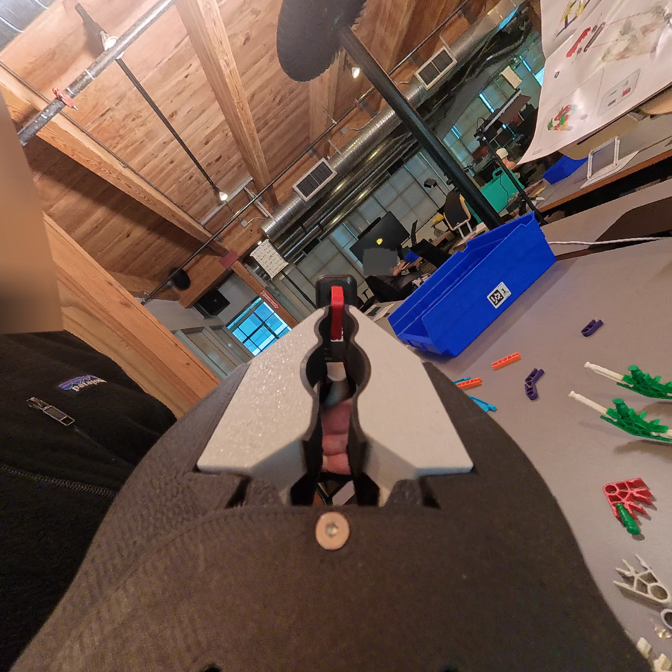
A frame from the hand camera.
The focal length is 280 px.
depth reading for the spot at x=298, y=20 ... 85.6 centimeters.
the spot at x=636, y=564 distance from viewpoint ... 16.9 centimeters.
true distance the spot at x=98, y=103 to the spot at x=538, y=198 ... 350.7 centimeters.
